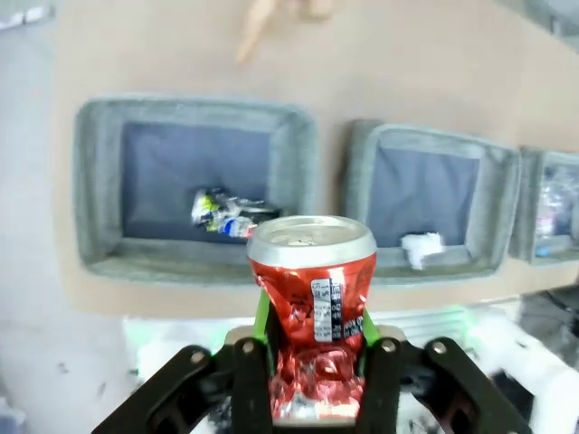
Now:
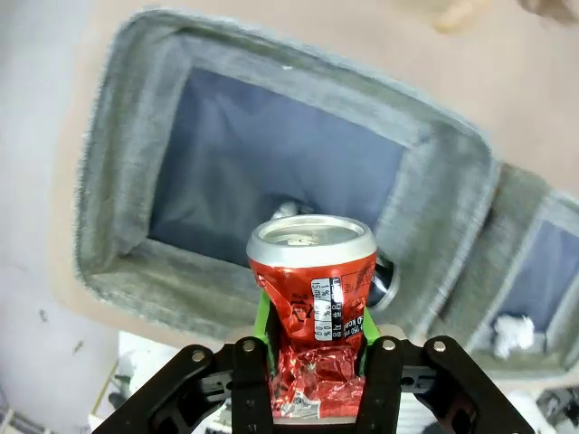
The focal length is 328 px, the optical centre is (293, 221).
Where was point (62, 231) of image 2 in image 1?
[66, 251]
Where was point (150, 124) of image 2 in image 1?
[107, 164]
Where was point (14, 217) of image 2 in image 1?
[17, 282]
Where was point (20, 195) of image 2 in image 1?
[17, 261]
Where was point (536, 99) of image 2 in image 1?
[373, 63]
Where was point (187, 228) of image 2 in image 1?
[146, 224]
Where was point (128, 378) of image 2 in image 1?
[139, 367]
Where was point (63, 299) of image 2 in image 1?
[76, 303]
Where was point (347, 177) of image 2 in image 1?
[237, 163]
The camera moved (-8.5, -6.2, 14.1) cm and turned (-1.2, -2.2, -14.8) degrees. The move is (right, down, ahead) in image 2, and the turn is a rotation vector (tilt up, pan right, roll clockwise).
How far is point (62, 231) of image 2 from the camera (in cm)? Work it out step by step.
Same point in image 1: (66, 251)
Lens distortion: too large to triangulate
Depth by eye ~ 29.0 cm
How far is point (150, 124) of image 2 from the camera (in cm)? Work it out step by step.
Same point in image 1: (107, 164)
Lens distortion: too large to triangulate
Depth by eye ~ 25.6 cm
